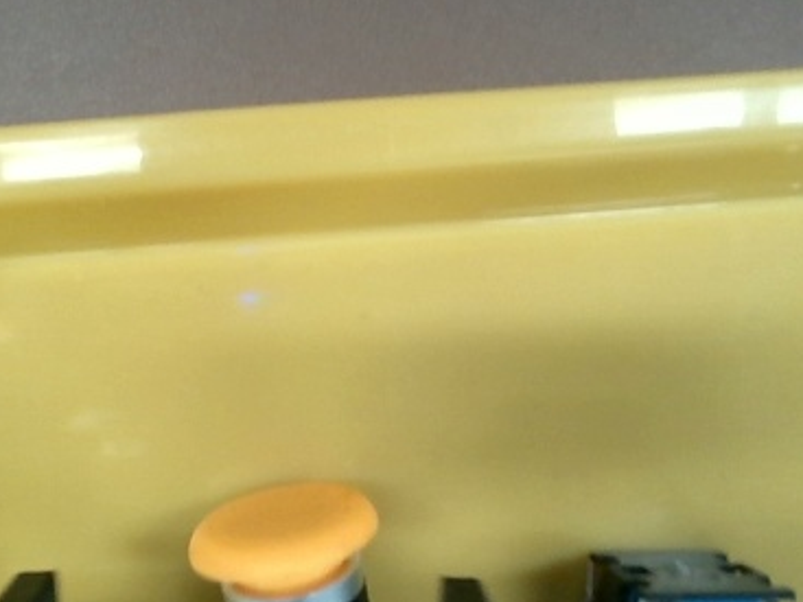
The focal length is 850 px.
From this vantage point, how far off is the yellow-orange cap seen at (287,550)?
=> 0.16m
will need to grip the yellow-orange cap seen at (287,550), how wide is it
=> 0.04m
